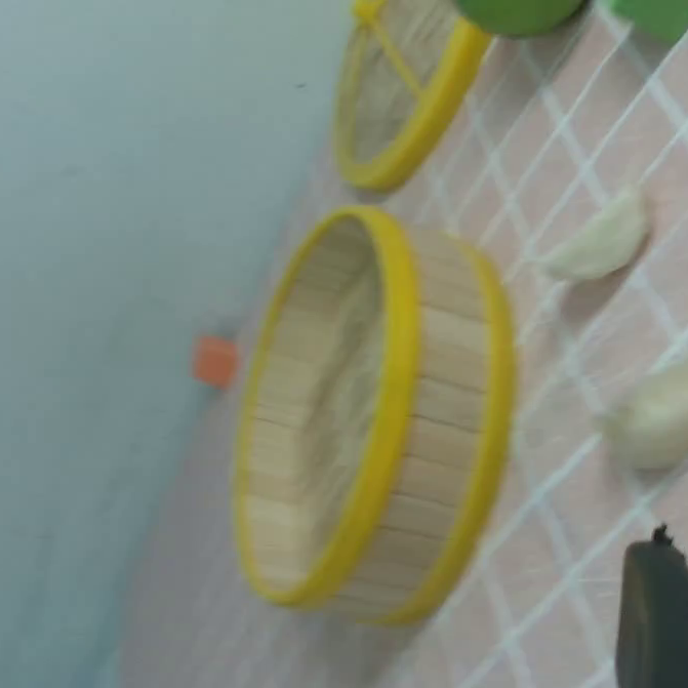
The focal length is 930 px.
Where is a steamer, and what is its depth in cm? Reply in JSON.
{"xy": [443, 411], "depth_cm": 41.5}
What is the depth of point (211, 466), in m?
0.869
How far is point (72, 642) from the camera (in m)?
1.045
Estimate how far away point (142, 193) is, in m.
0.810
